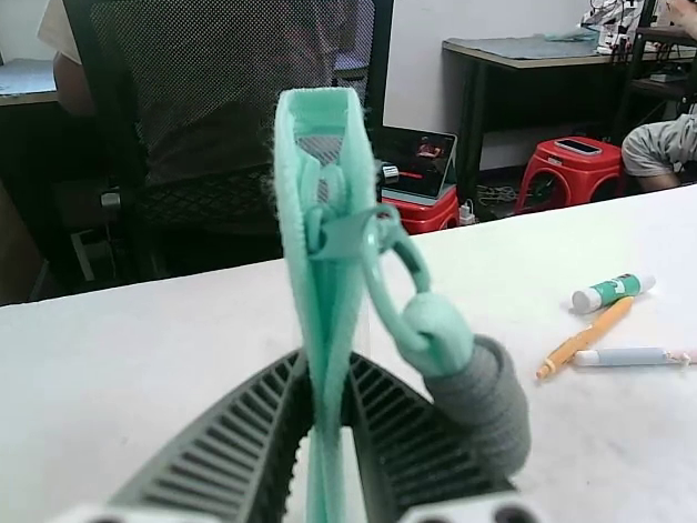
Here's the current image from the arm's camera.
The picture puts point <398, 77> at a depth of 8.1 feet.
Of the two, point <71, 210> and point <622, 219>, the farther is point <71, 210>.
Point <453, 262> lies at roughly 1.6 feet from the camera.
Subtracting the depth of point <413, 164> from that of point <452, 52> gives 3.5 feet.
